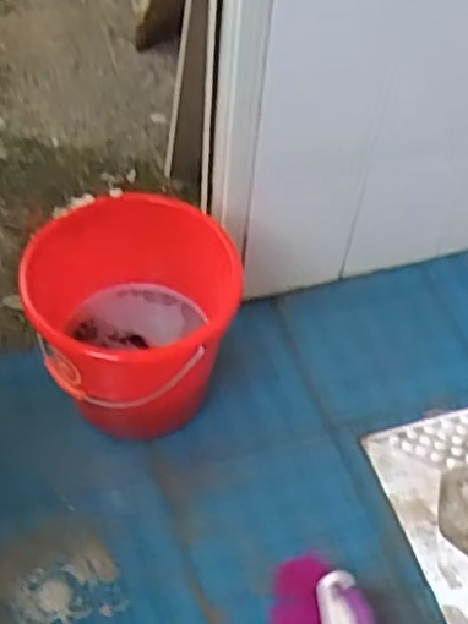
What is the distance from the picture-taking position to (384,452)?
1.240 meters

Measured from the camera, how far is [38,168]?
5.250 ft

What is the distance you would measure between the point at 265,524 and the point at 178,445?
0.616 ft

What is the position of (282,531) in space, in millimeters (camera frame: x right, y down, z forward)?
(73, 328, 1125)

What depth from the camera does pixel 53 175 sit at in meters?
1.581

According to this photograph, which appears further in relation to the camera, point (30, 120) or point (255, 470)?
point (30, 120)

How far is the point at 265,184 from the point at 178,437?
47.7cm

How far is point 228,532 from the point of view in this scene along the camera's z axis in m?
1.124

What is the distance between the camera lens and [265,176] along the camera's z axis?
1401 mm

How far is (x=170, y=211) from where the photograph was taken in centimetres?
114.6

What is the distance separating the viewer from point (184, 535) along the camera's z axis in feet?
3.664

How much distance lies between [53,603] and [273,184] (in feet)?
2.612

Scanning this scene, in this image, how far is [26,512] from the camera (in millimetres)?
1128

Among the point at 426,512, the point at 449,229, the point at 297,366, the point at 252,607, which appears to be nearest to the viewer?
the point at 252,607

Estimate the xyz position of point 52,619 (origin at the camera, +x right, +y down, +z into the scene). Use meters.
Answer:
(-0.257, 0.431, 1.023)

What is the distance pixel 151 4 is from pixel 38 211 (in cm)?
51.1

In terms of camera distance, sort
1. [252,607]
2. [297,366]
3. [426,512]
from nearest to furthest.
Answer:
[252,607] < [426,512] < [297,366]

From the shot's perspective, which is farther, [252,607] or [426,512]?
[426,512]

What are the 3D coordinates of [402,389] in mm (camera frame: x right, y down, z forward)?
(279, 134, 1304)

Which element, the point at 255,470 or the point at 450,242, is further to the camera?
the point at 450,242

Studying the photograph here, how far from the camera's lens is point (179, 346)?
3.363 feet

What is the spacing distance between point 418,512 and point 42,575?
57.7 cm

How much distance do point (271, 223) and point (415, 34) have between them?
1.298 feet
